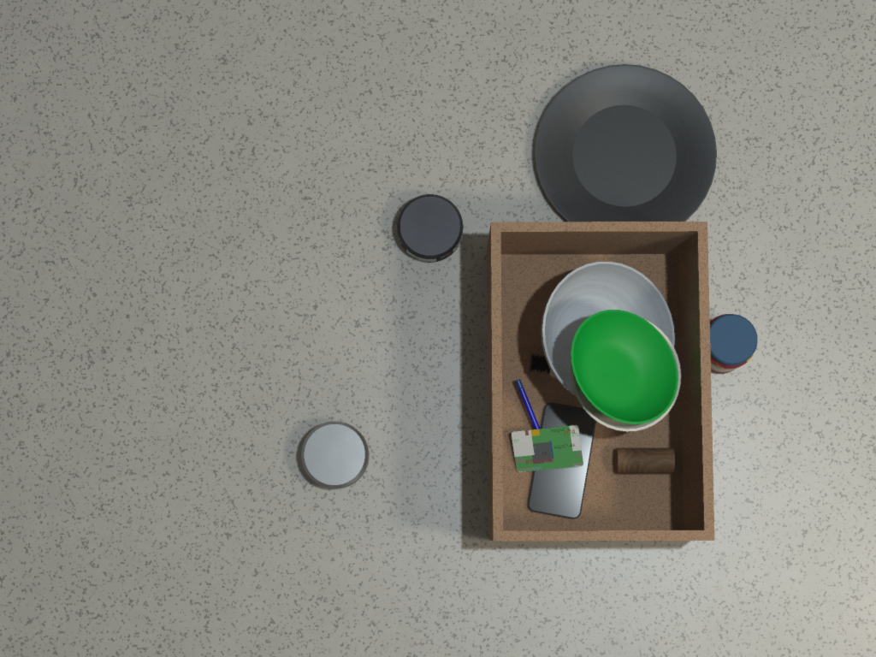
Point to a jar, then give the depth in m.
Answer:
[730, 342], 2.032 m

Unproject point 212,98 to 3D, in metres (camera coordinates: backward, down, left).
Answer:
(-2.175, -0.303, 0.297)

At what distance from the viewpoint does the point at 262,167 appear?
2164 mm

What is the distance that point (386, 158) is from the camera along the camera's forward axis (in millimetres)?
2165

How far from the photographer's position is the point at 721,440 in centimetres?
211.9

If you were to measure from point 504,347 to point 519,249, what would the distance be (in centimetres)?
13.0

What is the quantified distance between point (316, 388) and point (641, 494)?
439 mm

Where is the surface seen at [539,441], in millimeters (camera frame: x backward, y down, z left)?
(-2095, 144, -129)

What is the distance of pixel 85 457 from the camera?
6.950ft

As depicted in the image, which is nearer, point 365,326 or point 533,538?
point 533,538

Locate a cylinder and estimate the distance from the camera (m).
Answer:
(645,460), 2.081 m

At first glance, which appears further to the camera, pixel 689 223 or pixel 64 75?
pixel 64 75

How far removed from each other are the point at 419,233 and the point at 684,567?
21.44 inches

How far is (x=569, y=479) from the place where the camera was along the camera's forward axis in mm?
2102

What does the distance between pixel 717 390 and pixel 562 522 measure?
26.3 centimetres

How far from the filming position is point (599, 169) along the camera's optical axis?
2158 mm

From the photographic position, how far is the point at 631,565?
6.891 feet

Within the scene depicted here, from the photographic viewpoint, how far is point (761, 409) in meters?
2.12
